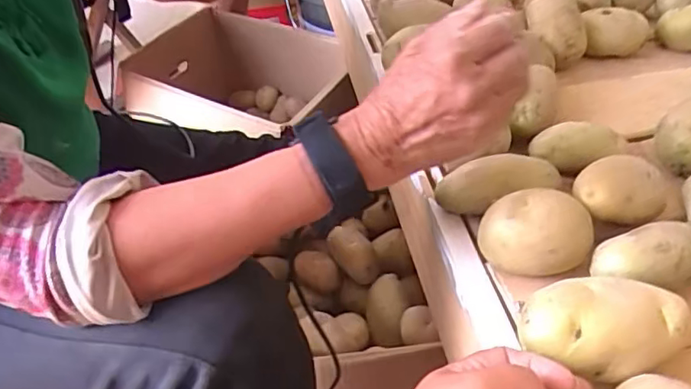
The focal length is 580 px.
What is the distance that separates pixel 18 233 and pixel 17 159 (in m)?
0.04

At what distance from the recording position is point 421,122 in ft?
1.16

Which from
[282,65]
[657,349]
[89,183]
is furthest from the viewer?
[282,65]

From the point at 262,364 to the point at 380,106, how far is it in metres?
0.19

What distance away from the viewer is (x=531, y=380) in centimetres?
28.9

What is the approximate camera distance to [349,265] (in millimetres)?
754

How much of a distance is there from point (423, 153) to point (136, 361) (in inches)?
8.83

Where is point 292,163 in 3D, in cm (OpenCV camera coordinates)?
(-3.2, -1.9, 35.7)

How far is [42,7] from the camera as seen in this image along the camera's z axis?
0.54 meters

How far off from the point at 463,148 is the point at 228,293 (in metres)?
0.18

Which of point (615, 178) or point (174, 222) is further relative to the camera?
point (615, 178)

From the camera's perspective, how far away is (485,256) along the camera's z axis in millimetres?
424

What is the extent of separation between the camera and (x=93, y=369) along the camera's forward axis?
39.4 cm

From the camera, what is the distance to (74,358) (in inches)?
15.54

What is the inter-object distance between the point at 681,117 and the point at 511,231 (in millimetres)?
197

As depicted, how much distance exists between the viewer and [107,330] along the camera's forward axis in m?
0.38

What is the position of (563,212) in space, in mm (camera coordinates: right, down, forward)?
(150, 12, 395)

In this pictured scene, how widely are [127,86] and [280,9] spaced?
45.3 cm

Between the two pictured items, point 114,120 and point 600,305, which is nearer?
point 600,305

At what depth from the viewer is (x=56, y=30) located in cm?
55.4

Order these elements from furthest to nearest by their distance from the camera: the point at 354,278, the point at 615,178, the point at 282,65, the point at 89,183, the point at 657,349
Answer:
the point at 282,65
the point at 354,278
the point at 615,178
the point at 89,183
the point at 657,349

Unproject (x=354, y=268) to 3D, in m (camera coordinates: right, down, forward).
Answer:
(0.012, 0.096, 0.753)

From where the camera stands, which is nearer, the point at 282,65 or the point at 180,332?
the point at 180,332
